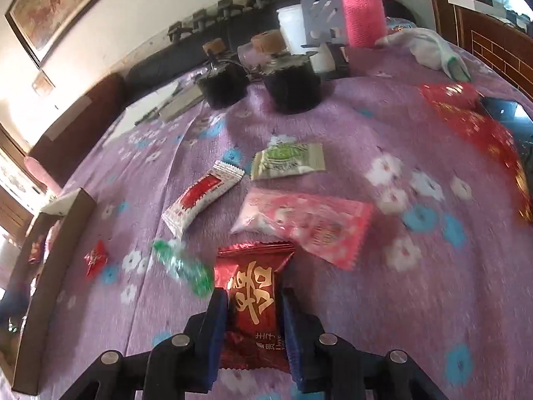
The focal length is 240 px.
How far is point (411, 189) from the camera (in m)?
0.122
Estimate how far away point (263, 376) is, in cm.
11.0
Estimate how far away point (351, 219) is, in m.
0.127
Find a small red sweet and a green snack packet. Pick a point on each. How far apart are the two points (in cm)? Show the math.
Small red sweet: pixel (95, 259), depth ≈ 20.3 cm
Green snack packet: pixel (283, 159), depth ≈ 18.4 cm
Offset across the image ≈ 20.2 cm
Depth offset = 20.3 - 18.4 = 1.9 cm
Straight-line distance = sqrt(offset across the image^2 + depth offset^2) = sqrt(20.2^2 + 1.9^2) = 20.3 cm
